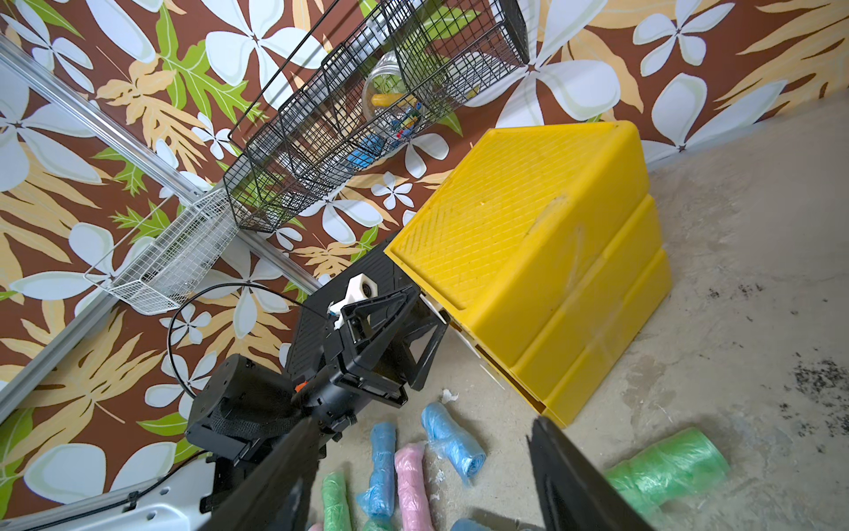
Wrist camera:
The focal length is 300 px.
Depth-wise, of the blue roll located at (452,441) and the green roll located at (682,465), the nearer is the green roll.
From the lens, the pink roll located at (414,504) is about 0.366 metres away.
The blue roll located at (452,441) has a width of 0.046 metres.
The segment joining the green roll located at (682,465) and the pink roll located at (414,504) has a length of 0.282 metres.
